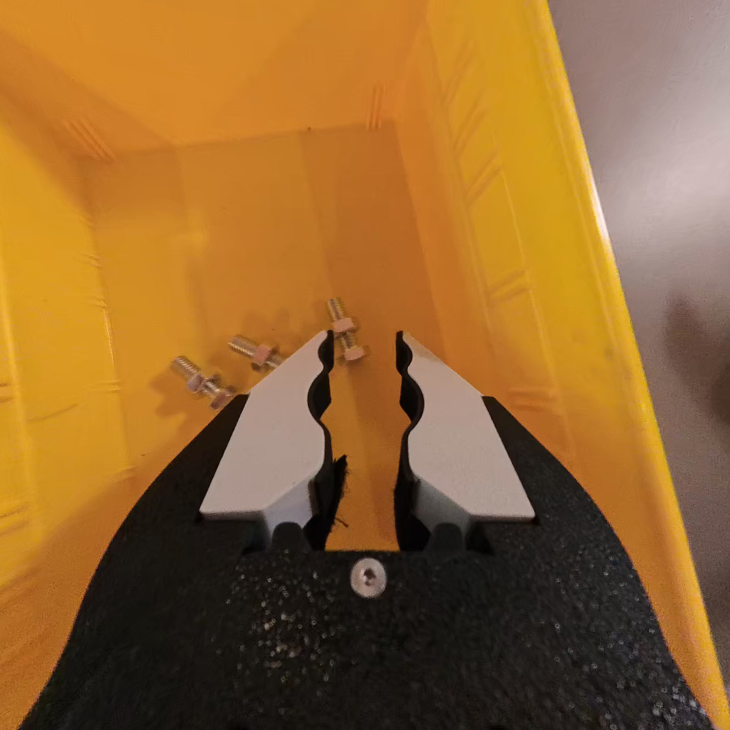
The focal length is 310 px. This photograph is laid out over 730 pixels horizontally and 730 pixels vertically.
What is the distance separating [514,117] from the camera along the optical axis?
0.10 meters

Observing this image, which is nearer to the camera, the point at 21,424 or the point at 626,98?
the point at 21,424

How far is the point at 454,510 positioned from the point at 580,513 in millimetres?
26

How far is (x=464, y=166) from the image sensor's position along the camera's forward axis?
0.14 metres

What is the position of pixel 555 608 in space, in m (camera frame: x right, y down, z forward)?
(0.029, 0.037, 0.047)

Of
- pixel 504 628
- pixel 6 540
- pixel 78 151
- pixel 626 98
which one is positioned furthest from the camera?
pixel 626 98

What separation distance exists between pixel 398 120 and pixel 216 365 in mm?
185

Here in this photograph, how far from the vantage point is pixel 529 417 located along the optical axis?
0.409 ft

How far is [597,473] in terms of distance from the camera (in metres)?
0.10

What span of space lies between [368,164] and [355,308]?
9.3 centimetres

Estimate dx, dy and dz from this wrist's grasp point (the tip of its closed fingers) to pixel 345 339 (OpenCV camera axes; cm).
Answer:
(-1.1, 0.1, 2.2)

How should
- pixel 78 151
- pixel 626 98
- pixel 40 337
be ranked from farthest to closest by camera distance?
1. pixel 626 98
2. pixel 78 151
3. pixel 40 337

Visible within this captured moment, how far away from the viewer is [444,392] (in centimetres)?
9.6

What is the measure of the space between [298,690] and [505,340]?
126mm

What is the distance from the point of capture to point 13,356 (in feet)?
0.39

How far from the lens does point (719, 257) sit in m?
0.21

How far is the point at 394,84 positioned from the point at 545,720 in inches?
9.51

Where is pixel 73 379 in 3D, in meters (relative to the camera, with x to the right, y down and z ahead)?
(-0.135, 0.007, 0.142)

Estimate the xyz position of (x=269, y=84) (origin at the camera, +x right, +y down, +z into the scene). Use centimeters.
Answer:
(-4.9, -14.4, 15.7)

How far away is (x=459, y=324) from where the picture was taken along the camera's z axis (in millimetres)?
165

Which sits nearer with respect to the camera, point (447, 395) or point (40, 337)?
point (447, 395)

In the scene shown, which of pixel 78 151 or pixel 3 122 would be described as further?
pixel 78 151

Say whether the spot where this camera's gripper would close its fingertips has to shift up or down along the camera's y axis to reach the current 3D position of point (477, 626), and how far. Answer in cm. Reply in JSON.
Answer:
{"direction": "down", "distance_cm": 5.3}

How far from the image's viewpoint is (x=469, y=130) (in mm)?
128

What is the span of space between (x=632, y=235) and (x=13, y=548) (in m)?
0.35

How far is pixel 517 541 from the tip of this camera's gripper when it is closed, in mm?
110

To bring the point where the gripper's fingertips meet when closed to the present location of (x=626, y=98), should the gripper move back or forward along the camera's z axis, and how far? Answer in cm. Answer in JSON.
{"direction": "forward", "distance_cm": 6.0}
